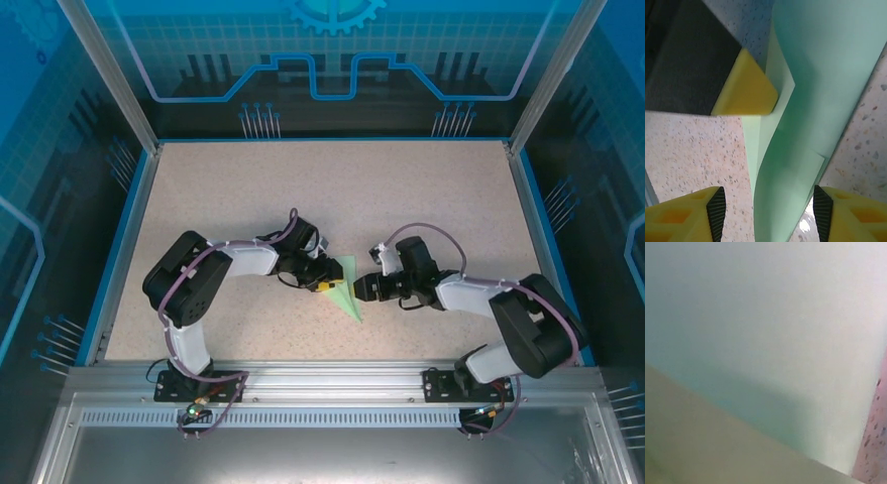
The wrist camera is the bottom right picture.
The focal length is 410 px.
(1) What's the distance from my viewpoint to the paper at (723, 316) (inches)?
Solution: Around 2.9 in.
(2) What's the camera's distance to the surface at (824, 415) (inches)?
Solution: 4.1 in.
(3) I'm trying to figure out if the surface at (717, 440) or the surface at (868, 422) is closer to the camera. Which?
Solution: I'd say the surface at (717, 440).
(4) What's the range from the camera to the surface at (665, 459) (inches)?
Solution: I'd estimate 2.7 in.
